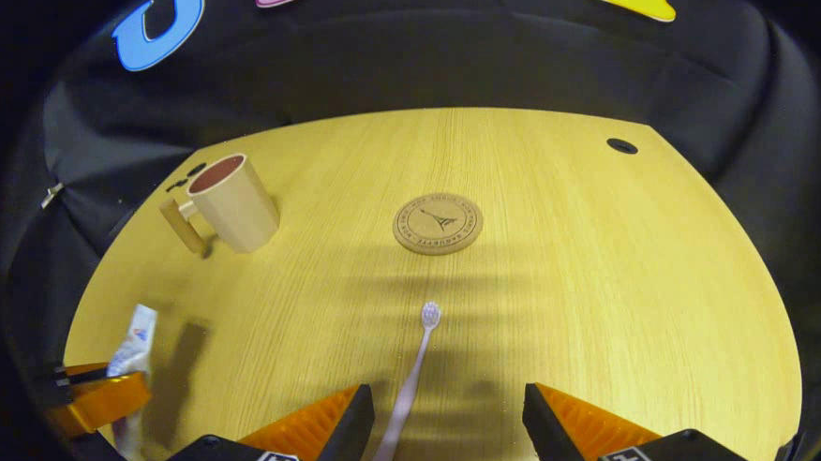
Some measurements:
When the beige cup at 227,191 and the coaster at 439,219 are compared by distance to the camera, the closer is the beige cup.
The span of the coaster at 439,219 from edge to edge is 0.089 metres.
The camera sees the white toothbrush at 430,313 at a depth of 0.239 metres.
